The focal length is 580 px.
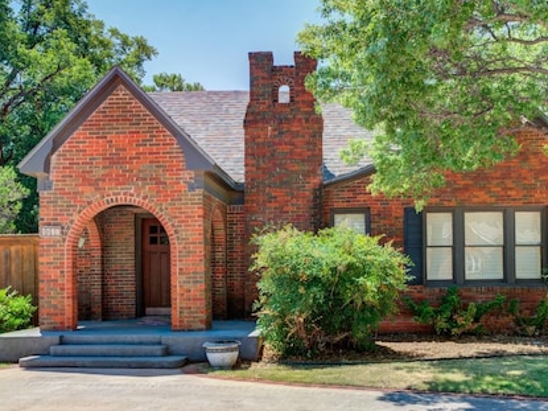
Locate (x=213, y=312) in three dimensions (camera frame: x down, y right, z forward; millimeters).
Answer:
(2381, -1345, 12941)

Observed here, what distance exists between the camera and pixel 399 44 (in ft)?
24.5

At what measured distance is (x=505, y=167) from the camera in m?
12.5

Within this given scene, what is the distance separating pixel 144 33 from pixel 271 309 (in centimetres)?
2288

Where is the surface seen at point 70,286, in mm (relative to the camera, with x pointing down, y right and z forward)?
(1488, -3736, 10828)

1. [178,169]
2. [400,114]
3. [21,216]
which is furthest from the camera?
[21,216]

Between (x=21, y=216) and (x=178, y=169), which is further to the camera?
(x=21, y=216)

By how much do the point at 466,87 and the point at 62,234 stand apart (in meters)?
7.48

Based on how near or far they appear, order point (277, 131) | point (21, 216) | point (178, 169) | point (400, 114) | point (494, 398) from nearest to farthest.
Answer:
point (494, 398) < point (400, 114) < point (178, 169) < point (277, 131) < point (21, 216)

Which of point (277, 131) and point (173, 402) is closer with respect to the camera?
point (173, 402)

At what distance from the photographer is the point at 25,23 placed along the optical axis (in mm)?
25508

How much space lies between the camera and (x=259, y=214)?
12.8 m

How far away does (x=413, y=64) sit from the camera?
779cm

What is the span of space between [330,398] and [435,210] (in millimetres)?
6591

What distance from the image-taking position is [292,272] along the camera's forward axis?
9447mm

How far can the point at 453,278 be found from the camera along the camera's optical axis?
40.8 feet

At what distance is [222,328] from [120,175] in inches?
134

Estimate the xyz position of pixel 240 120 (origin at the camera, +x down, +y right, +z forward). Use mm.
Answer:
(-2253, -874, 15732)

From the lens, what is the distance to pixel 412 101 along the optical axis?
8.33 meters

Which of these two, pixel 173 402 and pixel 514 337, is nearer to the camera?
pixel 173 402

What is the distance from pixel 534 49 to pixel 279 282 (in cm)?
642

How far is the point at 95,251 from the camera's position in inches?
524

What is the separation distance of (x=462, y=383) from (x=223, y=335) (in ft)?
13.6
